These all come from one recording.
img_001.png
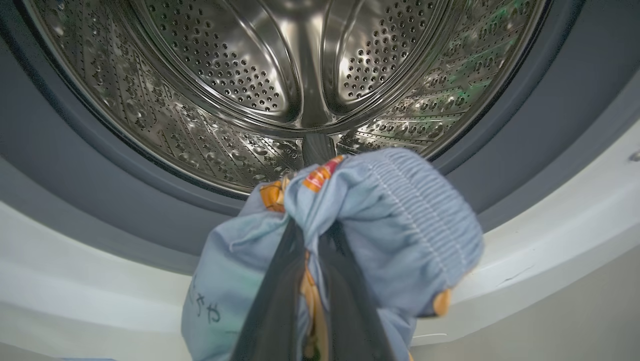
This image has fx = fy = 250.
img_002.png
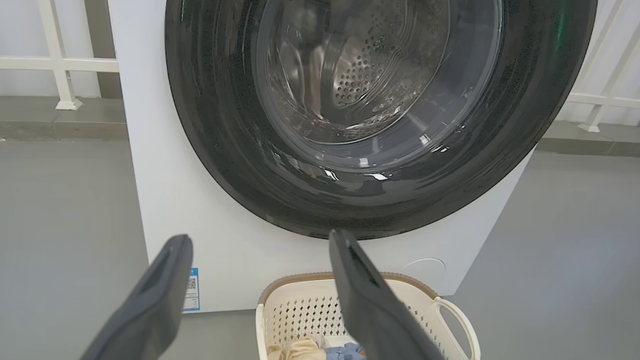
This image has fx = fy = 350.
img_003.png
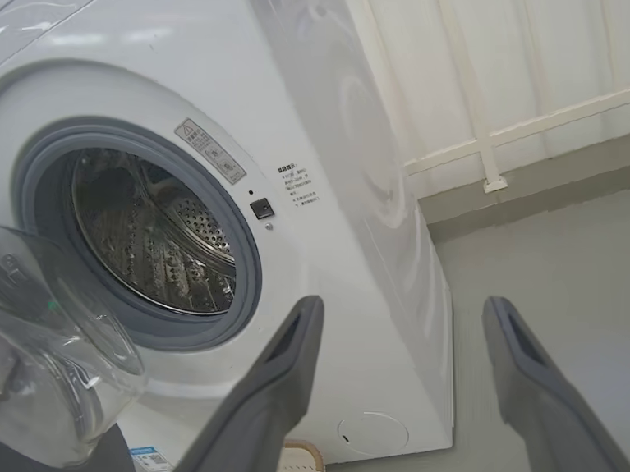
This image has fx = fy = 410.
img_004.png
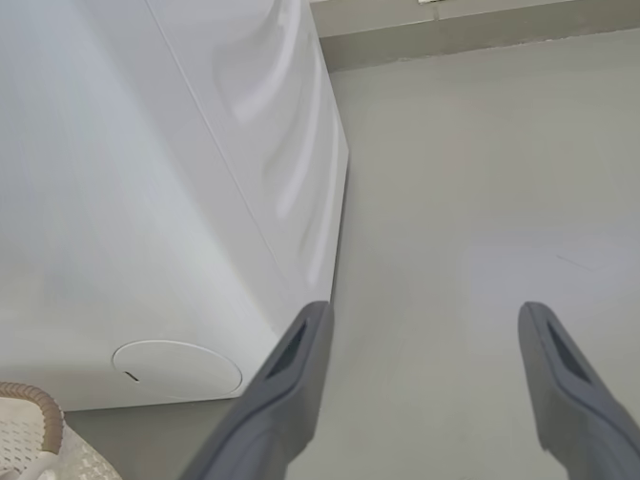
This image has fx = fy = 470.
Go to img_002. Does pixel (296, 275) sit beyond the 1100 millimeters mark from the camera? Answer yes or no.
no

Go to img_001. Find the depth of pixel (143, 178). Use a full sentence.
Measured from the camera, pixel (143, 178) is 178 millimeters away.

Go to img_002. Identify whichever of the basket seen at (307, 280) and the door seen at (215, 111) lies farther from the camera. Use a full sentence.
From the camera's viewpoint, the farther of the basket seen at (307, 280) and the door seen at (215, 111) is the basket.

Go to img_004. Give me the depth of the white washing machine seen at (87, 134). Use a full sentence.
The camera sees the white washing machine seen at (87, 134) at a depth of 256 millimeters.

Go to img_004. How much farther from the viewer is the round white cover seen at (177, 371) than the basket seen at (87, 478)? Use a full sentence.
The depth gap between the basket seen at (87, 478) and the farther round white cover seen at (177, 371) is 58 millimeters.

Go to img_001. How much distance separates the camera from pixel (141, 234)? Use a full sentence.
The depth of pixel (141, 234) is 157 millimeters.

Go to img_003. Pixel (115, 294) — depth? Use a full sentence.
Pixel (115, 294) is at a depth of 659 millimeters.

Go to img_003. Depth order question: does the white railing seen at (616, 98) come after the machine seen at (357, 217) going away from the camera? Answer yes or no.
yes

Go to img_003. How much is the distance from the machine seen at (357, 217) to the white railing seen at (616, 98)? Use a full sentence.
A string stretched from the machine seen at (357, 217) to the white railing seen at (616, 98) would measure 944 millimeters.

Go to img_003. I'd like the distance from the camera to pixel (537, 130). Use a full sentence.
From the lens, pixel (537, 130) is about 1023 millimeters away.

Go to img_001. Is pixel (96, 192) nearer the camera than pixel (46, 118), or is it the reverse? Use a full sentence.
Of pixel (96, 192) and pixel (46, 118), the camera is closer to pixel (46, 118).

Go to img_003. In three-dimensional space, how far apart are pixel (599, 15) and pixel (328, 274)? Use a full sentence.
distance from pixel (599, 15) to pixel (328, 274) is roughly 1067 millimeters

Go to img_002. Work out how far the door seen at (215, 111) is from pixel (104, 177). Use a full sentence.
The direct distance between the door seen at (215, 111) and pixel (104, 177) works out to 714 millimeters.

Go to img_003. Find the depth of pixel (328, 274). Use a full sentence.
The estimated depth of pixel (328, 274) from the camera is 463 millimeters.

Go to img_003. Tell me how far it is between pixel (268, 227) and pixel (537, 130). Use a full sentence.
Pixel (268, 227) and pixel (537, 130) are 894 millimeters apart.

